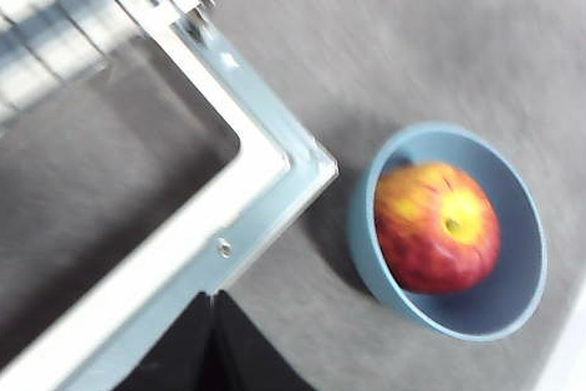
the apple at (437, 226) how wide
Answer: 0.066 metres
